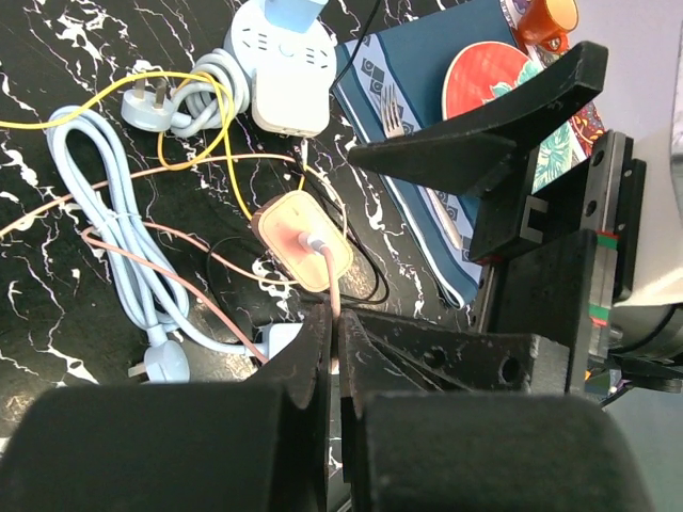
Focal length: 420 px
From the lens, the spot at <255, 398> is about 40 millimeters away.
The spot at <169, 90> is at a depth of 348 millimeters.
Comparing the spot at <496, 250> with the spot at <242, 98>, the nearer to the camera is the spot at <496, 250>.
From the viewpoint of this photo, the spot at <523, 48> is 567 millimeters away.
From the viewpoint of this photo, the spot at <429, 302> is 447 millimeters away.
The spot at <603, 29> has a depth from the camera of 601 millimeters.
Measured point to point, the spot at <169, 90> and the spot at <255, 398> are 371 millimeters apart.
